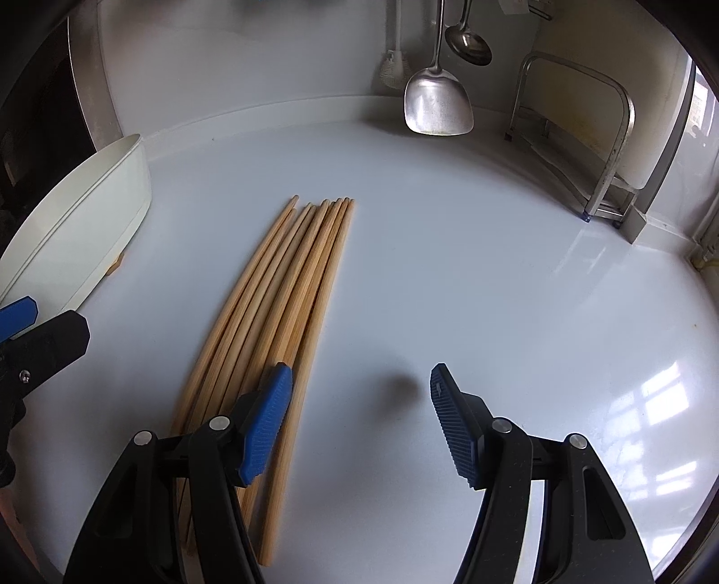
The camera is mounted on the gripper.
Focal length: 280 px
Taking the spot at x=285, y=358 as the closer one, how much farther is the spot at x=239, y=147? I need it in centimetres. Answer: approximately 17.1 centimeters
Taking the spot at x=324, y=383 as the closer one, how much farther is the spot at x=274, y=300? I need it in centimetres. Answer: approximately 2.2 centimeters
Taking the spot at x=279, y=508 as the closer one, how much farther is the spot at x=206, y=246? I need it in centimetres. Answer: approximately 9.5 centimeters
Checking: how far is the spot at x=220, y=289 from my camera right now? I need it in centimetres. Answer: approximately 16.2 centimeters
